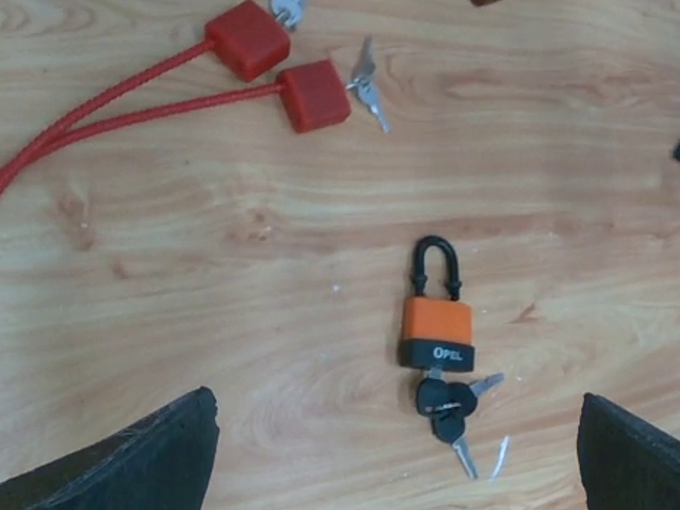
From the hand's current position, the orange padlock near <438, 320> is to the right.
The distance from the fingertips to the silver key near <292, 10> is 29.1 cm.
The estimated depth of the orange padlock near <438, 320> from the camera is 37.7 cm.
